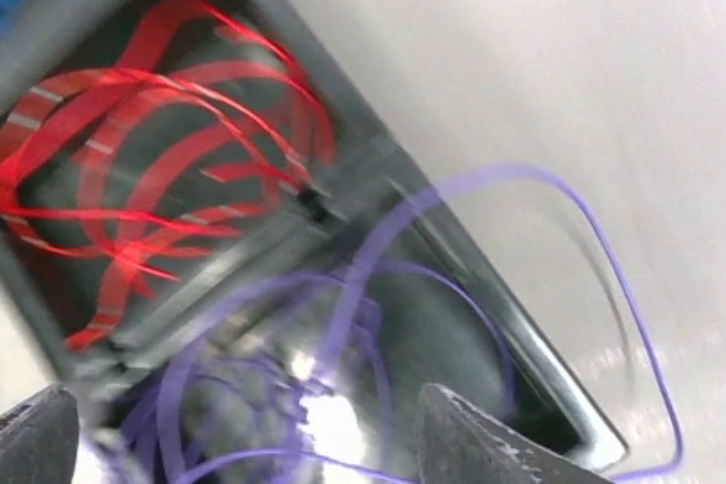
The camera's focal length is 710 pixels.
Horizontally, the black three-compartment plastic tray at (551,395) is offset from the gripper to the right.
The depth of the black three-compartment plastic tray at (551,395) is twenty-two centimetres.
